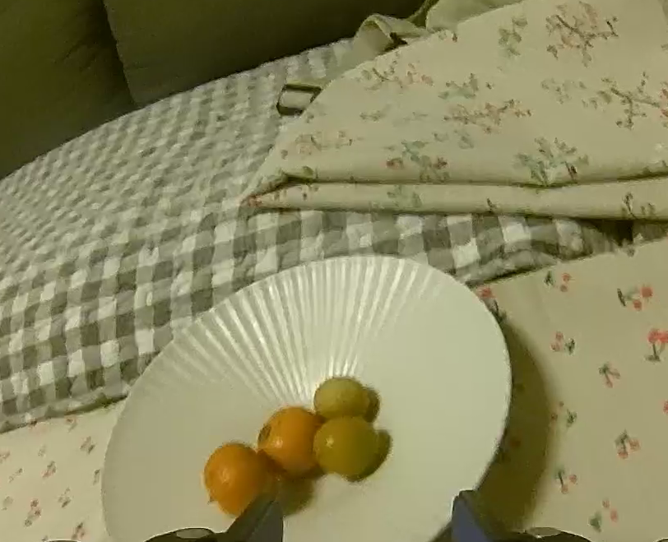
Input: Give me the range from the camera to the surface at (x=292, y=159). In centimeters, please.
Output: 41.3
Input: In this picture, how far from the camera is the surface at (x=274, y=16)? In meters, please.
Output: 0.745
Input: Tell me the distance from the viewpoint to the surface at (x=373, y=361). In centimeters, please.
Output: 31.9
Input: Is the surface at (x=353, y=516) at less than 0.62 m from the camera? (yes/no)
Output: Yes.
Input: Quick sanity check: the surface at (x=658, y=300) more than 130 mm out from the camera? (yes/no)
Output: Yes.
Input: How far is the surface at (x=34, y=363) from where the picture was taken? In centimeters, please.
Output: 41.8
